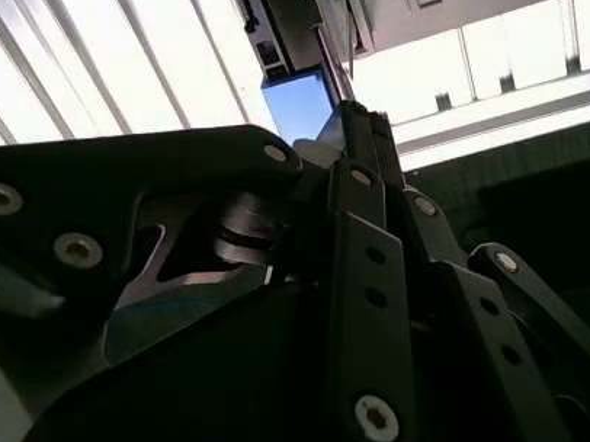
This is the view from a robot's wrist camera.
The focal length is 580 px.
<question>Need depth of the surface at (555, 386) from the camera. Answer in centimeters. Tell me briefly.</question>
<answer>The distance between the lens and the surface at (555, 386) is 10 centimeters.</answer>
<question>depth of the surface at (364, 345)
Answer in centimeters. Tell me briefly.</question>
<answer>In this image, the depth of the surface at (364, 345) is roughly 8 centimeters.</answer>
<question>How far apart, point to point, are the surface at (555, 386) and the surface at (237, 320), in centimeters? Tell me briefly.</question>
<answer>The surface at (555, 386) and the surface at (237, 320) sit about 6 centimeters from each other.</answer>
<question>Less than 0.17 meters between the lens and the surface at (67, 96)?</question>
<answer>No.</answer>
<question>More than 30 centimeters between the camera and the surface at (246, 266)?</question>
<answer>No.</answer>
